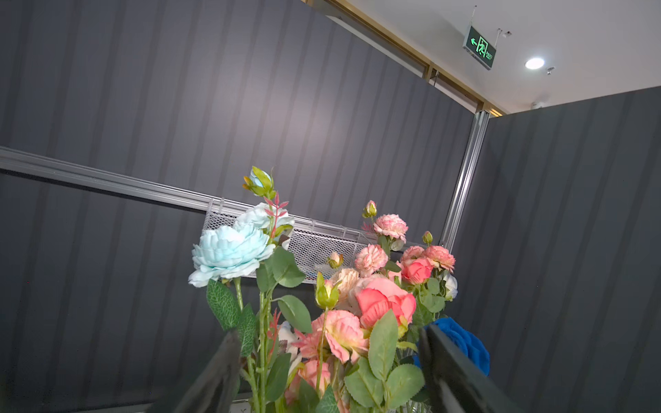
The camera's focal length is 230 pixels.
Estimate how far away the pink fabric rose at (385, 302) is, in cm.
28.3
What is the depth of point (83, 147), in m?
0.435
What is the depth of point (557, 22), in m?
1.599
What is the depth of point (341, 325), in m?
0.244
